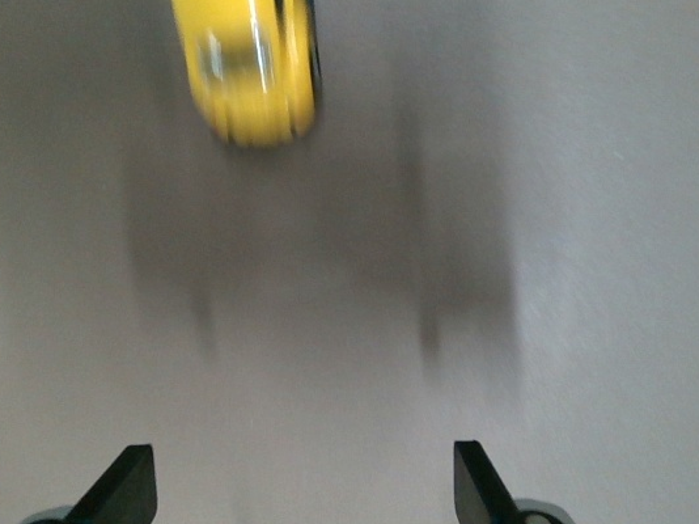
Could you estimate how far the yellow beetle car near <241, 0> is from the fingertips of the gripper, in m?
The yellow beetle car near <241, 0> is 0.142 metres away.
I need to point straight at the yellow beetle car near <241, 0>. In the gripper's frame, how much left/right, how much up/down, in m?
In gripper coordinates, pointing the fingers straight at the yellow beetle car near <241, 0> calls for a shift of 0.019 metres to the left and 0.141 metres up.
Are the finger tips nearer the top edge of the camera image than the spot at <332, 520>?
Yes.
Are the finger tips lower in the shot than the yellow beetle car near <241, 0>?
Yes.
